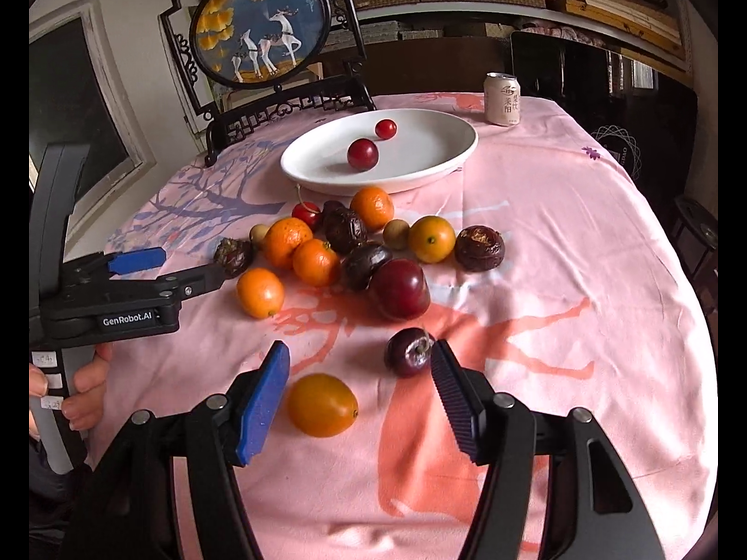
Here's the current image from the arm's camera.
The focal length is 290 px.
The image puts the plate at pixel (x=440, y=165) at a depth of 10.0 inches.
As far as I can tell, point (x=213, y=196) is 15.2 inches from the camera.
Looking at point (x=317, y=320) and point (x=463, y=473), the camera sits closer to point (x=463, y=473).
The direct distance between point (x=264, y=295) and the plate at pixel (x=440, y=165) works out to 7.7 inches.
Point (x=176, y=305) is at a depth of 4.7 inches.
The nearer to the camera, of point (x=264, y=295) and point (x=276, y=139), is point (x=264, y=295).
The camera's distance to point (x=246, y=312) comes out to 7.9 inches.
